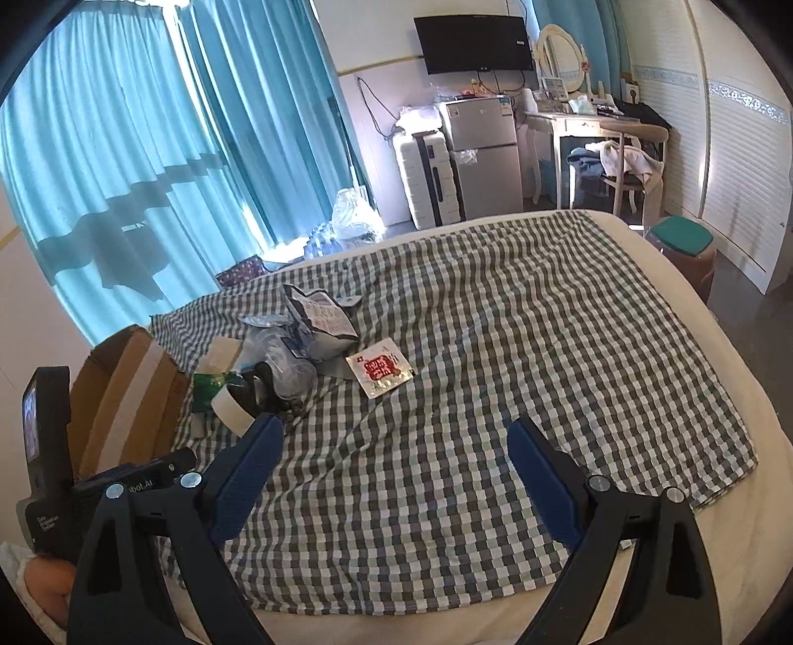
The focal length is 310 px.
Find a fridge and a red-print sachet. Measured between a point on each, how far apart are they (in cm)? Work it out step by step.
Fridge: pixel (483, 154), depth ≈ 144.7 cm
Red-print sachet: pixel (379, 370), depth ≈ 36.1 cm
Difference in the image plane ≈ 115.2 cm
Depth difference = 144.7 − 36.1 = 108.6 cm
Total distance = √(difference in the image plane² + depth difference²) = √(115.2² + 108.6²) = 158.3 cm
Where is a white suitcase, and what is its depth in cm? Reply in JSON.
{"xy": [425, 174], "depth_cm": 152.3}
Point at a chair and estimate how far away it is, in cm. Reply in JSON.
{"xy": [619, 169], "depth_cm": 101.0}
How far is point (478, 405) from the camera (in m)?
0.31
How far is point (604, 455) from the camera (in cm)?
22.0
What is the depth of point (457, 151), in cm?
144.1
